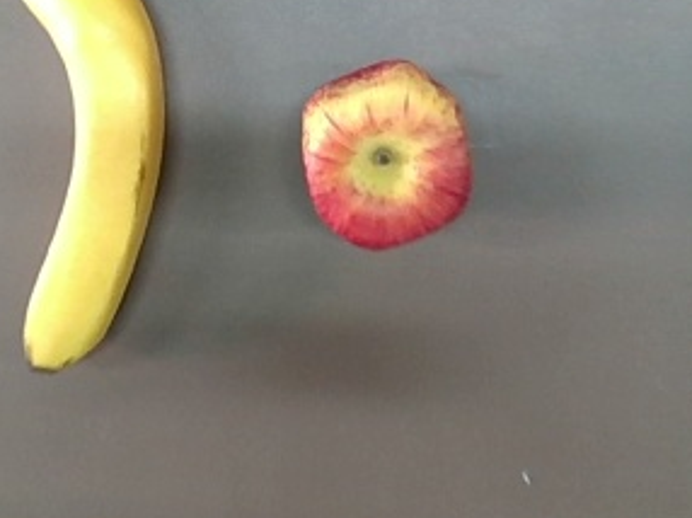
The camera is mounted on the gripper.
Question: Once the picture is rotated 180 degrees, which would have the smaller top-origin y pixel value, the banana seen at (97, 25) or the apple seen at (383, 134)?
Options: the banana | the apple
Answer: the apple

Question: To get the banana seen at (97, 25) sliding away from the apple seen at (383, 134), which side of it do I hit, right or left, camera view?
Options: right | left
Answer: right

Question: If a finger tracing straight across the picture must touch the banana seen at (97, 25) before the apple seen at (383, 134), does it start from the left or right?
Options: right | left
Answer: left

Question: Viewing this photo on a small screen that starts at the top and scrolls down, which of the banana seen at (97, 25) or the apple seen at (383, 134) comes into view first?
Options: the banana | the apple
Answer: the banana

